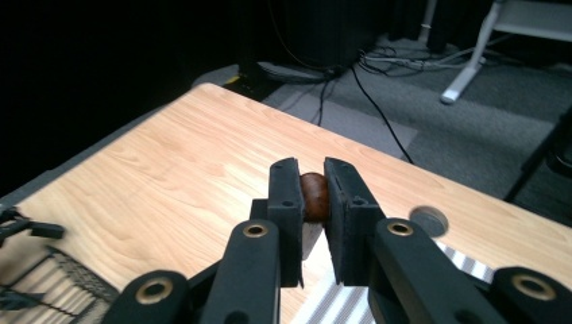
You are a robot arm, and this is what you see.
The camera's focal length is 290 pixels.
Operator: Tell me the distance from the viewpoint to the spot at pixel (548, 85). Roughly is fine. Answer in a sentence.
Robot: In camera coordinates, the spot at pixel (548, 85) has a depth of 156 cm.
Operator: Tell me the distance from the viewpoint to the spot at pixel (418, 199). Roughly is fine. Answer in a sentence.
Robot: In camera coordinates, the spot at pixel (418, 199) has a depth of 42 cm.
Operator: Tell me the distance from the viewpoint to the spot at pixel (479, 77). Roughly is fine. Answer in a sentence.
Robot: In camera coordinates, the spot at pixel (479, 77) has a depth of 166 cm.
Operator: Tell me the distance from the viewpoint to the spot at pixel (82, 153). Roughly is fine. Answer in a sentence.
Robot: In camera coordinates, the spot at pixel (82, 153) has a depth of 127 cm.
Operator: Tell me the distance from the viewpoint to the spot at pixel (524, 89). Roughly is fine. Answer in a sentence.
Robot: In camera coordinates, the spot at pixel (524, 89) has a depth of 155 cm.
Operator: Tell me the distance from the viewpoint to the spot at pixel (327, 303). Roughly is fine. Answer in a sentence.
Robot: In camera coordinates, the spot at pixel (327, 303) has a depth of 33 cm.
